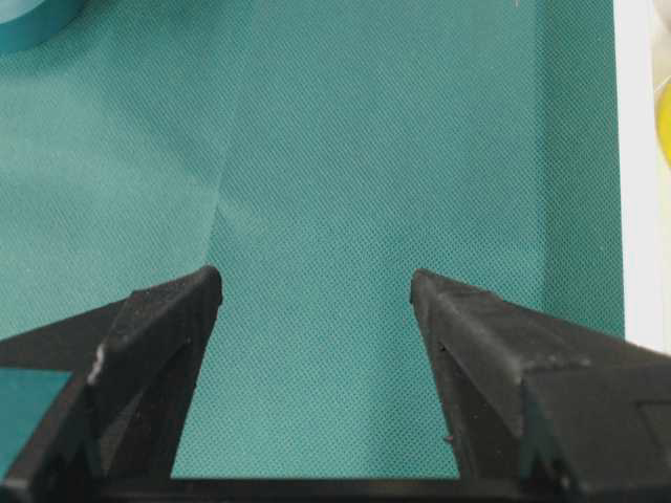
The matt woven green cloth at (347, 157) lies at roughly 25 centimeters from the camera.
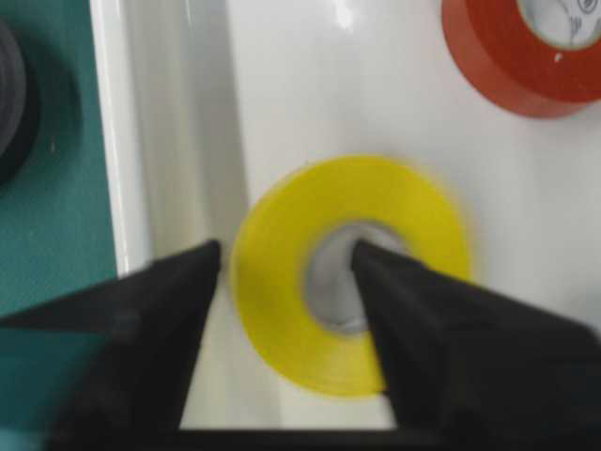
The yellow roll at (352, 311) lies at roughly 20 centimeters from the camera.
